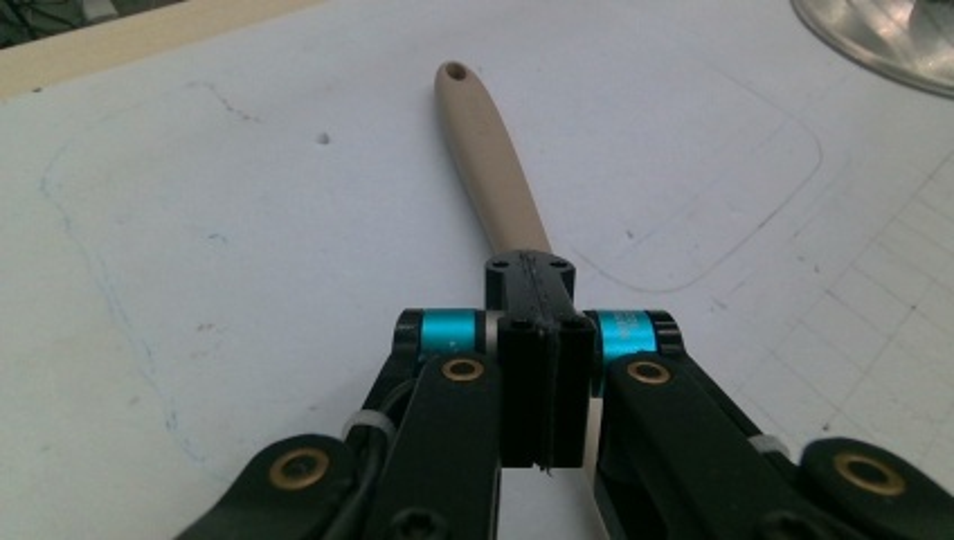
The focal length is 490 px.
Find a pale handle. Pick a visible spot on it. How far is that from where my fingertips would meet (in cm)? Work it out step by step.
Where the fingertips would meet: pixel (518, 302), depth ≈ 11.4 cm
Pale handle: pixel (475, 131), depth ≈ 19.1 cm
Ahead = object depth - fingertip depth = 19.1 - 11.4 = 7.7 cm
Right of the fingertips ≈ -1.0 cm
Down from the fingertips ≈ -6.1 cm
Straight-line distance = √(ahead² + right² + down²) = √(7.7² + (-1.0)² + (-6.1)²) = 9.9 cm
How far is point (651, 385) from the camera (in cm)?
6.7
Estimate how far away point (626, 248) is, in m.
0.182
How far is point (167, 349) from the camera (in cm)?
14.7
